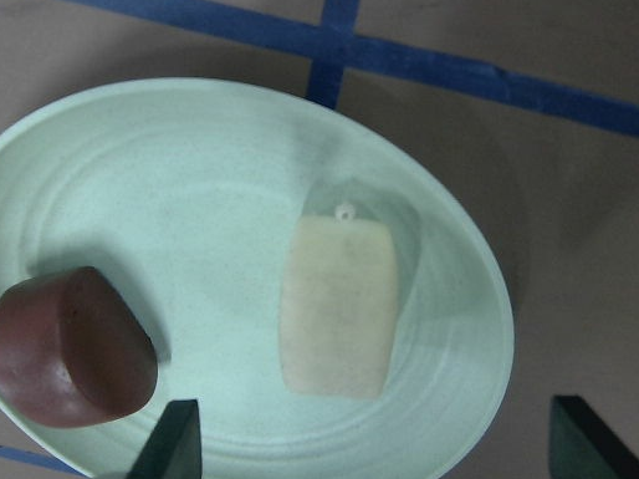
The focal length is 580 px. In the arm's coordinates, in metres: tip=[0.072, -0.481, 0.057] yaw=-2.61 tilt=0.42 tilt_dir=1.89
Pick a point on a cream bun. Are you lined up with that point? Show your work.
Cream bun: at (341, 304)
Where the gripper would land: (372, 364)
Error right in the image ≈ -0.010 m
Error up in the image ≈ 0.019 m
Image right, in the arm's axes = (cos(yaw), sin(yaw)) = (cos(-2.61), sin(-2.61)) = (-0.862, -0.507)
Image up, in the arm's axes = (-sin(yaw), cos(yaw)) = (0.507, -0.862)
Move = error right × image right + error up × image up = -0.010 × (-0.862, -0.507) + 0.019 × (0.507, -0.862) = (0.018, -0.011) m
Goal = tip + move = (0.072, -0.481) + (0.018, -0.011) = (0.090, -0.492) m
Distance to move = √(0.018² + (-0.011)²) = 0.021 m
Lined up (within 0.02 m)? 0.021 ≥ 0.02, so no
